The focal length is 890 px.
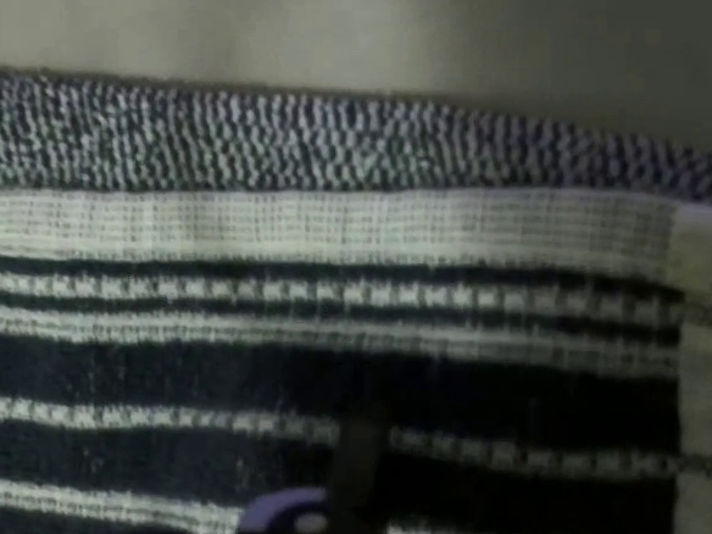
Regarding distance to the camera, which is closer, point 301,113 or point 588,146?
point 588,146

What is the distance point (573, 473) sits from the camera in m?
0.15

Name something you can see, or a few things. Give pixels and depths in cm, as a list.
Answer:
- towel (176, 222): 18.8 cm

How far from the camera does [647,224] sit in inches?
5.54

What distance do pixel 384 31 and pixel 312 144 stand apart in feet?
0.11

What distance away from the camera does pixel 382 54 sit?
19.7 centimetres

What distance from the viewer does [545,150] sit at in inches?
6.32

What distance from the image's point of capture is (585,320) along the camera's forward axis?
0.15 meters

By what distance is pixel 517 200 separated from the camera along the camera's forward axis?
6.12 inches

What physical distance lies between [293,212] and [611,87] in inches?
2.69

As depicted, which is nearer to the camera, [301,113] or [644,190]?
[644,190]

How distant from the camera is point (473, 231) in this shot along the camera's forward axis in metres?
0.16

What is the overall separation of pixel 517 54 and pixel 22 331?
12.0cm

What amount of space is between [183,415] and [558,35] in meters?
0.11

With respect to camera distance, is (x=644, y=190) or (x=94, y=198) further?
(x=94, y=198)

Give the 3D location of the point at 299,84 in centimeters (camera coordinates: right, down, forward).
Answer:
(-1.2, -4.0, 20.4)

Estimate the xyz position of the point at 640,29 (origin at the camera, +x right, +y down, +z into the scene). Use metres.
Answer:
(0.057, -0.048, 0.178)

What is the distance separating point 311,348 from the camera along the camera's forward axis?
0.17m
